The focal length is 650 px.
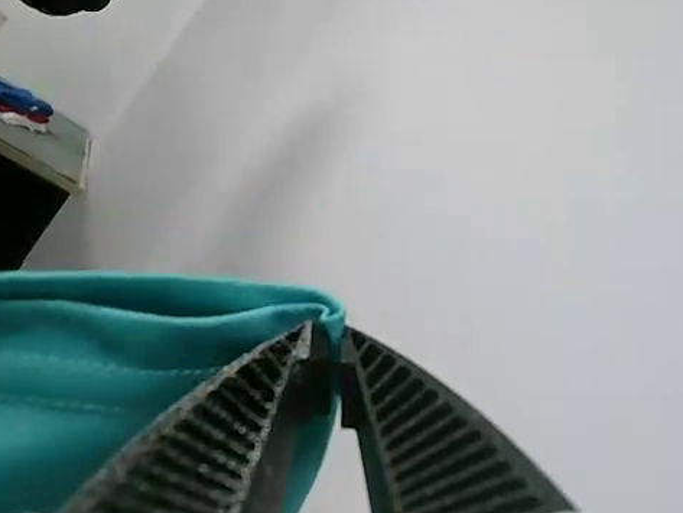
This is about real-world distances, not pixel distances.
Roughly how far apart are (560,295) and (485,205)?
0.15 metres

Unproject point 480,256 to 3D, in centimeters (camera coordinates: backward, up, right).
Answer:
(-71.3, 0.0, 15.2)

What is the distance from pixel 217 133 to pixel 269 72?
15.4 cm

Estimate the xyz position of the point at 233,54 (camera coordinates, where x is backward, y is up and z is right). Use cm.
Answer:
(-131.8, 40.7, -21.8)

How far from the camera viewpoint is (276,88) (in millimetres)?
1154

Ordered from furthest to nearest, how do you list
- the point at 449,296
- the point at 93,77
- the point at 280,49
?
the point at 93,77, the point at 280,49, the point at 449,296

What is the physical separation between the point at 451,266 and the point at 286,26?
68.5 cm

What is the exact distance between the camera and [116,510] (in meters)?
0.09

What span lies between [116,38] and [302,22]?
1.914 feet

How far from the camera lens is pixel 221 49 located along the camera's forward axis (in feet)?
4.45

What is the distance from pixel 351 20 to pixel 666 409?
31.12 inches

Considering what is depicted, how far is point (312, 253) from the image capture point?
0.92m

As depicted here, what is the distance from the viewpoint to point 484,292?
0.69 meters

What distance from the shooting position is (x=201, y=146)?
126.6 cm

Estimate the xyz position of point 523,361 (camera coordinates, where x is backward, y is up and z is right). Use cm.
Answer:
(-62.9, -10.1, 17.5)

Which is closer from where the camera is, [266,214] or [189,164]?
[266,214]

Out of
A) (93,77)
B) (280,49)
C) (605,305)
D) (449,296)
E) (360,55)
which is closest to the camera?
(605,305)

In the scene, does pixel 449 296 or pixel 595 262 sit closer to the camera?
pixel 595 262

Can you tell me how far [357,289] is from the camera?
0.83 meters

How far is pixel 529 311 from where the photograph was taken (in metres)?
0.64

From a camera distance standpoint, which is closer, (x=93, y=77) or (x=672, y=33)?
(x=672, y=33)

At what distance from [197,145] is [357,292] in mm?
604

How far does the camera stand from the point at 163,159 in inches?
53.04
